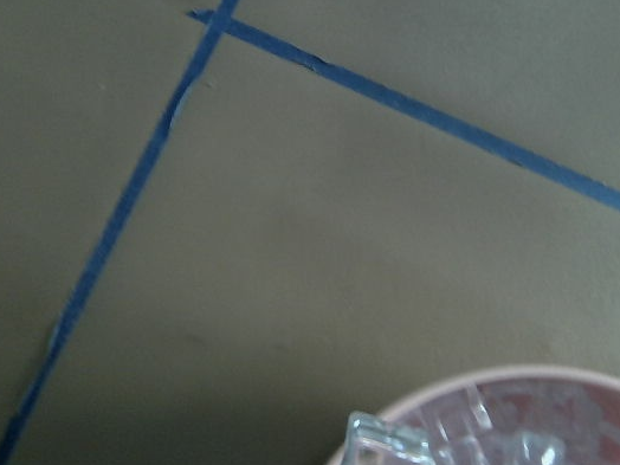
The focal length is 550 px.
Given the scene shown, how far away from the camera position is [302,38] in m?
0.324

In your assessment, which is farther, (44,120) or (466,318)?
(44,120)

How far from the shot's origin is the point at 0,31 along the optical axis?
1.109ft

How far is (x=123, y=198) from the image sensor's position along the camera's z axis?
32.3 centimetres

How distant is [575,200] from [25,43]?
0.338 m

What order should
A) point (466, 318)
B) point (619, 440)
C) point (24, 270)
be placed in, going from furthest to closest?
point (24, 270)
point (466, 318)
point (619, 440)

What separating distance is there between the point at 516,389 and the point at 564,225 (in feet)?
0.362

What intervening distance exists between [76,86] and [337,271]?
0.191 metres

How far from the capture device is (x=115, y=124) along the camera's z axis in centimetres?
32.7

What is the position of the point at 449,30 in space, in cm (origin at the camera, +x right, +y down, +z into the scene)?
(8.1, -11.9, 31.8)

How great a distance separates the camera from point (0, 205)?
32.8cm

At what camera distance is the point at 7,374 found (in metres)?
0.319

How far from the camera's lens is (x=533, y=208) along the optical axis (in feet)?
1.002

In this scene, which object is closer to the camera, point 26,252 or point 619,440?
point 619,440

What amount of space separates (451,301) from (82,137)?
0.235m

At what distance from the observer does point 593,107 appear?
30.8 centimetres

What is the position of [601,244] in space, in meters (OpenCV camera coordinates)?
(0.163, 0.007, 0.301)

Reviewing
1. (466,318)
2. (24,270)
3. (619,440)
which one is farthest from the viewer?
(24,270)

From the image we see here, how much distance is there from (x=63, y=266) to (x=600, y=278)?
1.002 ft

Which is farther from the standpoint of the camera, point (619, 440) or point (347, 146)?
point (347, 146)

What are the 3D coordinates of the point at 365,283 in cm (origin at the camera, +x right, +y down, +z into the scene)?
(3.1, 2.9, 30.9)

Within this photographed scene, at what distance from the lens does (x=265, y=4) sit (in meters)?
0.327

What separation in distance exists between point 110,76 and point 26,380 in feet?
0.602
